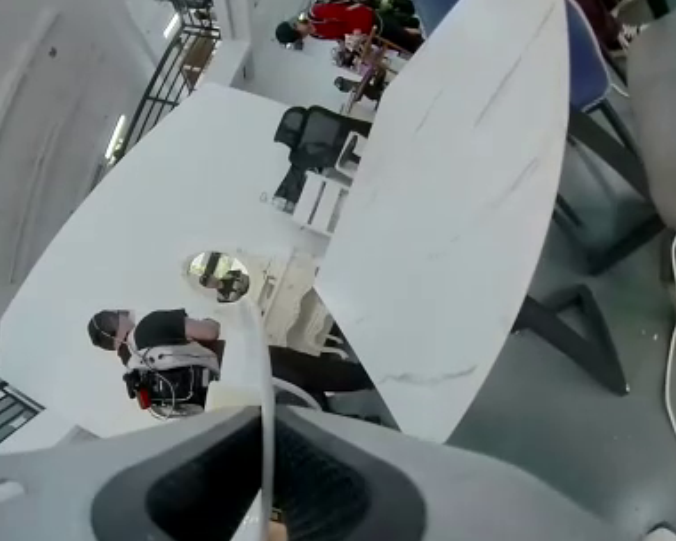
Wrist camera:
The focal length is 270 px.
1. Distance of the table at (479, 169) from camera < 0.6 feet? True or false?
False
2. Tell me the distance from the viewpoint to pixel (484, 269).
Around 0.8 feet
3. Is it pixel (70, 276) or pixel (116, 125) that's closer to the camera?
Pixel (70, 276)
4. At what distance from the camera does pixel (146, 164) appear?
Around 6.1 feet
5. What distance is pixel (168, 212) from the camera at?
Around 6.3 feet
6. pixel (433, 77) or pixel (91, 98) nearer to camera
Pixel (433, 77)
